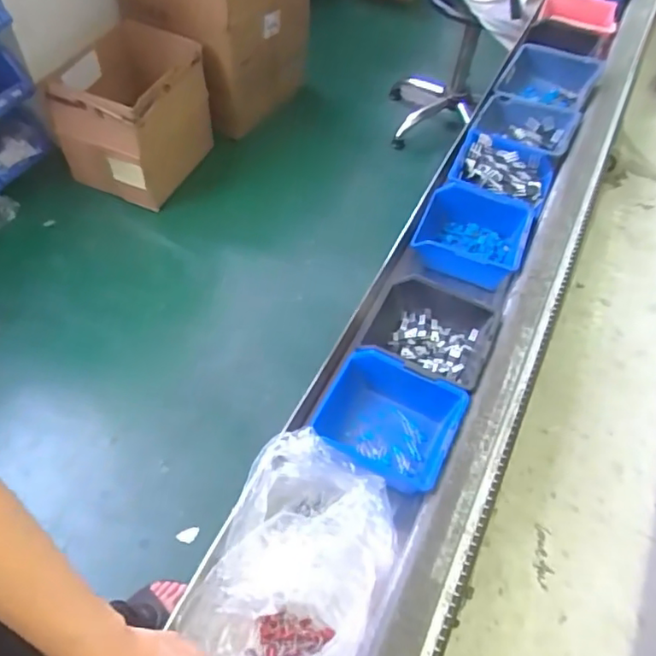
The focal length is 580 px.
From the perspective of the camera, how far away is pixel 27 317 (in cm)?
157.8

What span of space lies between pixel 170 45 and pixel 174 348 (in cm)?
85.1

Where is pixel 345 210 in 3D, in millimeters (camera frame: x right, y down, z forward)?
(53, -353, 1746)

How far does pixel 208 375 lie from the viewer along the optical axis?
1.470 meters

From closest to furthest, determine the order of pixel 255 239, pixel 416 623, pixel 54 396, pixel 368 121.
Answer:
1. pixel 416 623
2. pixel 54 396
3. pixel 255 239
4. pixel 368 121

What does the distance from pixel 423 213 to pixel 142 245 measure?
1.112m

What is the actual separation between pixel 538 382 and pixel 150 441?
3.195 feet

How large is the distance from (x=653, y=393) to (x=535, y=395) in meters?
0.158

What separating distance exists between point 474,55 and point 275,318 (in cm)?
89.8

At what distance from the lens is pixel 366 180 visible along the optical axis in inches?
71.48

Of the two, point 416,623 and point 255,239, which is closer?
point 416,623

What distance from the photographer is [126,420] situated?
142.8cm

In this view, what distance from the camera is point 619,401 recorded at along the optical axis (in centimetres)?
72.3

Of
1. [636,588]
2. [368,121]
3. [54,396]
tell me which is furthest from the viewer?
[368,121]

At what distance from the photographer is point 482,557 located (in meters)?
0.608

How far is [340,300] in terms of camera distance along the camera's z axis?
60.18 inches

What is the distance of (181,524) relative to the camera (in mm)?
1239

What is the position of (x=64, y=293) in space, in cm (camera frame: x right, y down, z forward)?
(-72.9, -9.6, 160.9)

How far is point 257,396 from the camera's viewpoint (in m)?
1.417

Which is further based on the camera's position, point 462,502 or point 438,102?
point 438,102

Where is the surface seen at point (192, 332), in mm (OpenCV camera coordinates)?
(-358, 12, 1537)

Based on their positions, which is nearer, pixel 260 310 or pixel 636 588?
pixel 636 588

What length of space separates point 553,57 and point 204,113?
3.616ft
